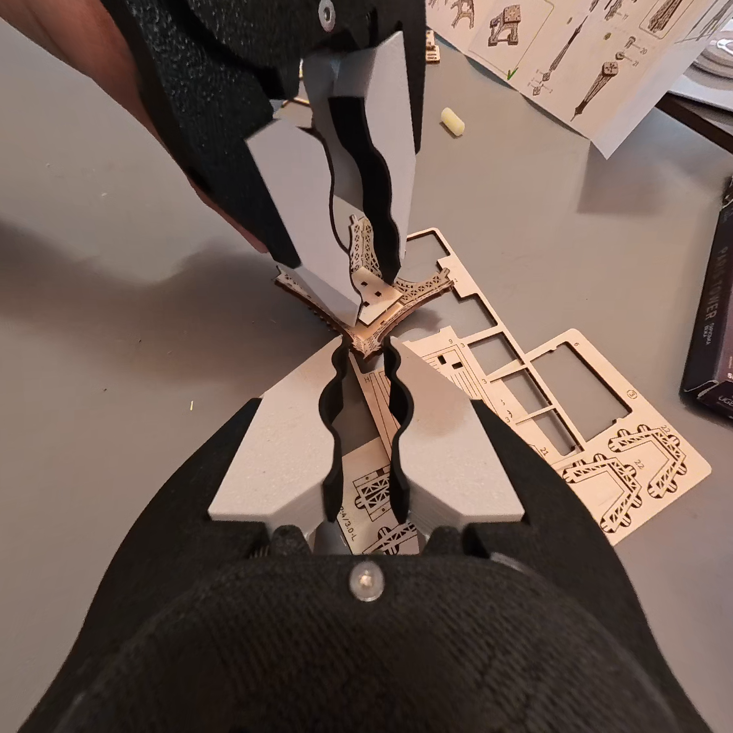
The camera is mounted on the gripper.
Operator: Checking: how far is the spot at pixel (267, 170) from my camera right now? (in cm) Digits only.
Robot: 8.7
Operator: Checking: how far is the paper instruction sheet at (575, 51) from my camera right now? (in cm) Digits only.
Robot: 24.4
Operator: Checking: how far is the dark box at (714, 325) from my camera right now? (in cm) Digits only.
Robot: 16.5
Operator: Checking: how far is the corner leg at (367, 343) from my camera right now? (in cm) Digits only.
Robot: 16.5
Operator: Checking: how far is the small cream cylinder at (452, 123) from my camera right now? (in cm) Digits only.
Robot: 25.4
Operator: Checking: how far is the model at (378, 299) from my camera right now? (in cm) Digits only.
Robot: 17.5
